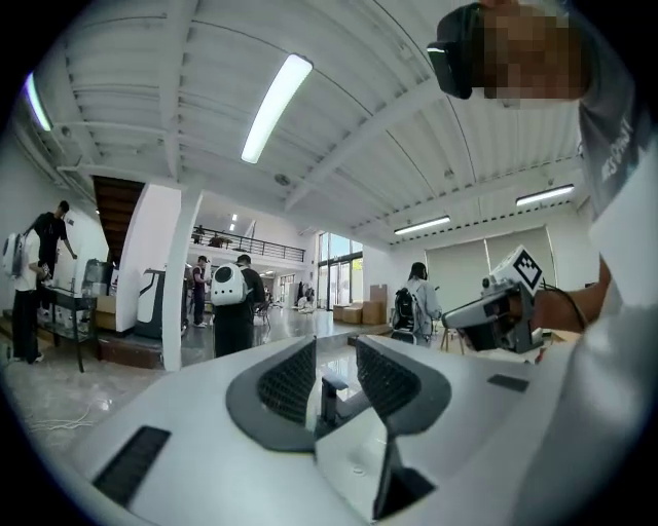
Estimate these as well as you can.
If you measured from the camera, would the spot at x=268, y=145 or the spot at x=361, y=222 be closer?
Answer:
spot at x=268, y=145
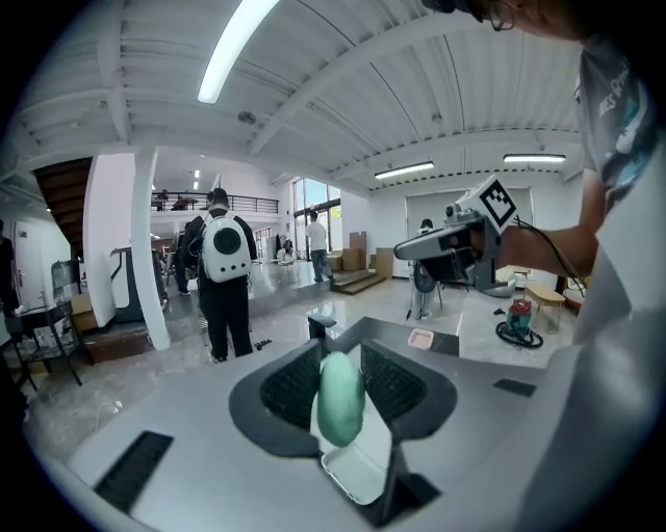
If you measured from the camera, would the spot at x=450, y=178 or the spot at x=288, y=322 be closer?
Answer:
spot at x=288, y=322
